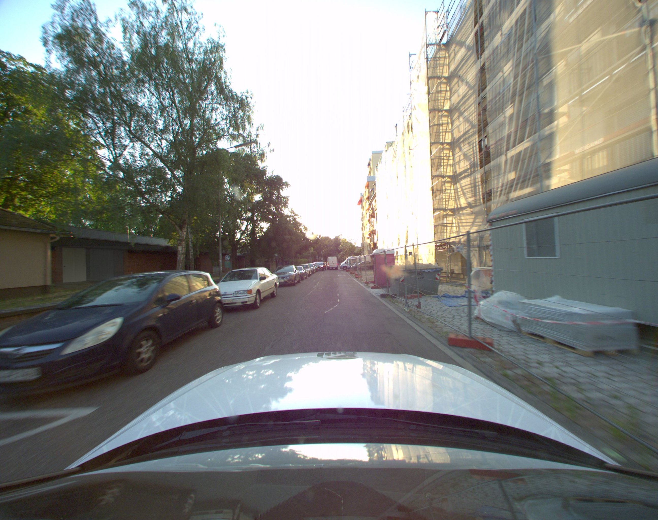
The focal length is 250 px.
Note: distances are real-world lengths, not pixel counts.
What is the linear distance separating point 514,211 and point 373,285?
10.7 metres

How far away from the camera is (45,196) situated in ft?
57.2

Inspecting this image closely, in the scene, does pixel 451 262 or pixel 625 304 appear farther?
pixel 451 262

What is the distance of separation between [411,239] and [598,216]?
61.7 feet

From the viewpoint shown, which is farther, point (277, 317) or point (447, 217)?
point (447, 217)

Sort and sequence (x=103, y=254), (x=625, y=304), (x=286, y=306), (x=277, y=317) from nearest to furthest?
(x=625, y=304) < (x=277, y=317) < (x=286, y=306) < (x=103, y=254)

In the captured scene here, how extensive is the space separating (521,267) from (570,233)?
1344mm

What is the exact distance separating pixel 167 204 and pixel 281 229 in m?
20.0

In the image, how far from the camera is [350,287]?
15136 mm

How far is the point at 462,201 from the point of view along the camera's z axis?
13.9m

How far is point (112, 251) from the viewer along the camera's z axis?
23.7 m

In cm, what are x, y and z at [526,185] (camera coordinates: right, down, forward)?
(721, -269, 918)

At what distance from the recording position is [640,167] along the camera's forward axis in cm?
361

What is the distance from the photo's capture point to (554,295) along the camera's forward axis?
15.9 feet

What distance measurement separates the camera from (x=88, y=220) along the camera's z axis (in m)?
9.01

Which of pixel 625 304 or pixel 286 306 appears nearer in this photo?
pixel 625 304

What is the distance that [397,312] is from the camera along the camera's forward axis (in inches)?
297

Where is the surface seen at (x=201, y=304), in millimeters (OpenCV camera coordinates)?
(-2849, 973, 5313)

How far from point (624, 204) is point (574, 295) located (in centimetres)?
359

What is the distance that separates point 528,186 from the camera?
35.8 ft

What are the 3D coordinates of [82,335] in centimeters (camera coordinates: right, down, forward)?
(-313, 94, 307)

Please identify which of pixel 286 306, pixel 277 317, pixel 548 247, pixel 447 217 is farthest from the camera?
pixel 447 217

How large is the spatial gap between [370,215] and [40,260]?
45.5m
